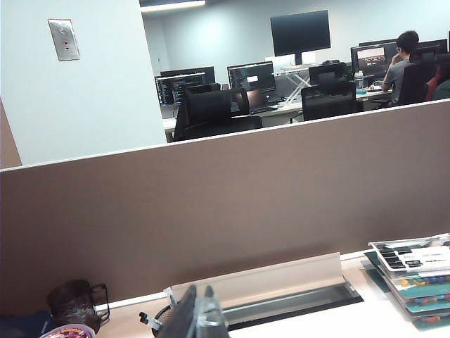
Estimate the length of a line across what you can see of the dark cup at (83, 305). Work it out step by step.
True size ≈ 12.8 cm
Edges: (47, 298), (109, 310)
Size in the image = √((109 − 47)² + (310 − 298)²) = 63 px
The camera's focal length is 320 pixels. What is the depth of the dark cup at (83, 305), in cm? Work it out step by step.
Depth = focal length × true size / size in the image = 320 × 12.8 / 63 = 65.0 cm
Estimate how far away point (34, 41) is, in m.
1.699
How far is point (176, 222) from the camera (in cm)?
66.1
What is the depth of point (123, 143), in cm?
213.7
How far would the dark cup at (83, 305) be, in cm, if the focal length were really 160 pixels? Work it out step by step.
Depth = focal length × true size / size in the image = 160 × 12.8 / 63 = 32.5 cm
